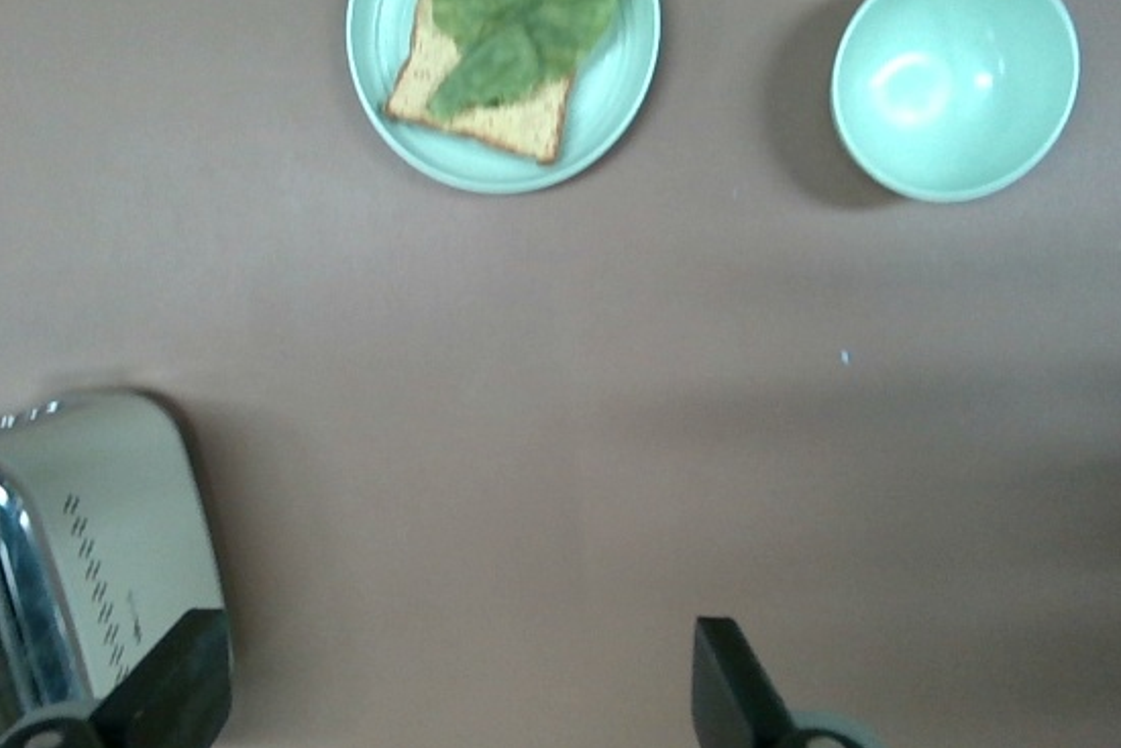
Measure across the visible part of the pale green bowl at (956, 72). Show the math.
Physical size ≈ 13.5 cm
Edge pixels: (832, 77), (1077, 77)
Size in the image = 1077 - 832 = 245 px
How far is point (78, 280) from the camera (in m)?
0.572
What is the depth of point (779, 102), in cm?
50.9
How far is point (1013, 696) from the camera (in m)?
0.558
